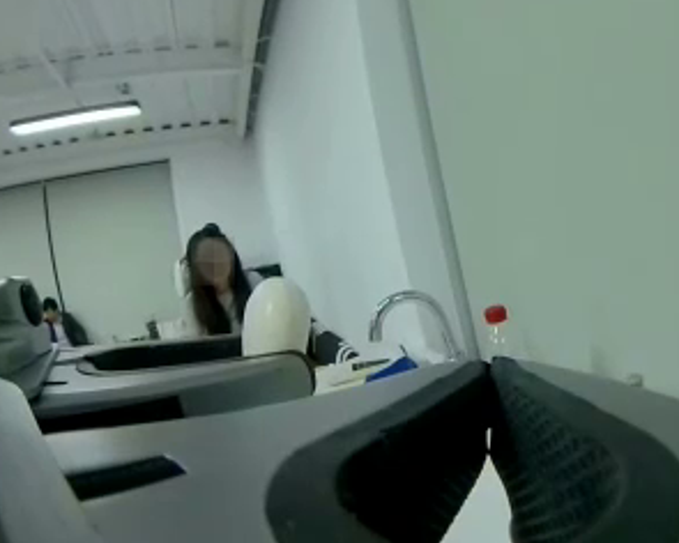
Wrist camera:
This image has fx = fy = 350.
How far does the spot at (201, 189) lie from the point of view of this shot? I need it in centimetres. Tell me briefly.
About 447.4 cm.
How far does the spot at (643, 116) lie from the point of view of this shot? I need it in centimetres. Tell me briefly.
About 35.9 cm.
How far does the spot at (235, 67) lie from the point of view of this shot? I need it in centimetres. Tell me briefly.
About 283.1 cm.
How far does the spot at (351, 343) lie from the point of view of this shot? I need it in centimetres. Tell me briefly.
About 177.2 cm.
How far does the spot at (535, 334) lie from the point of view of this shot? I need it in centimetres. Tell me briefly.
About 75.0 cm.
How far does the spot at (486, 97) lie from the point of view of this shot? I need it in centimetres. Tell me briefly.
About 68.7 cm.
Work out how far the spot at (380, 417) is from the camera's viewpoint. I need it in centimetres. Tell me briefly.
About 7.5 cm from the camera.
